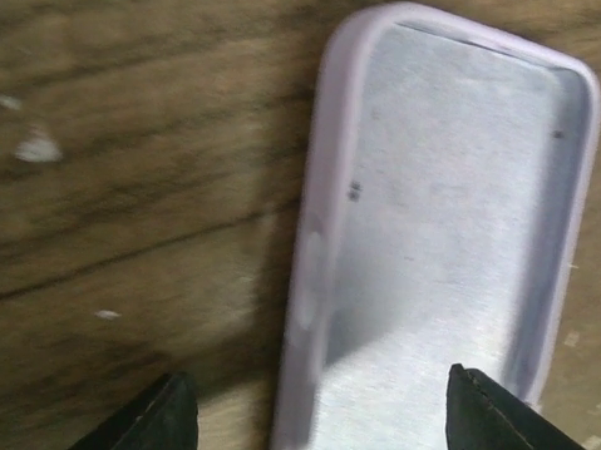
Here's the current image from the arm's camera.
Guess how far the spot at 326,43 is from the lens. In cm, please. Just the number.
9.5
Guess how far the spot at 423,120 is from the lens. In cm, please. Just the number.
10.5
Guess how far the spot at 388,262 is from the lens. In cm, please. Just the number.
10.9
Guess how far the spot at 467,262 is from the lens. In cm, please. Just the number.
12.2
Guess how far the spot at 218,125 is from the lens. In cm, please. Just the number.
9.0
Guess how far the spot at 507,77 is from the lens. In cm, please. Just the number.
11.4
